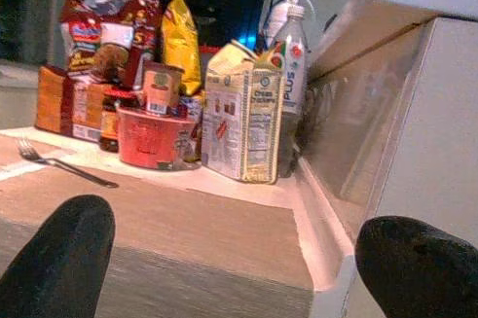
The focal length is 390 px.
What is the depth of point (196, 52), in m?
0.70
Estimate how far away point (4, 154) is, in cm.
53.2
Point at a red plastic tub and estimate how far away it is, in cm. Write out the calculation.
Position in the image: (154, 140)
Edge pixels: (118, 134), (185, 147)
Size in the image = √((185 − 118)² + (147 − 134)²) = 68 px
True size ≈ 10.4 cm
Depth = focal length × true size ÷ size in the image = 390 × 10.4 ÷ 68 = 59.6 cm
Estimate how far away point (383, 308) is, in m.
0.09
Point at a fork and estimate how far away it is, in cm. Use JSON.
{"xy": [28, 152], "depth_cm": 54.0}
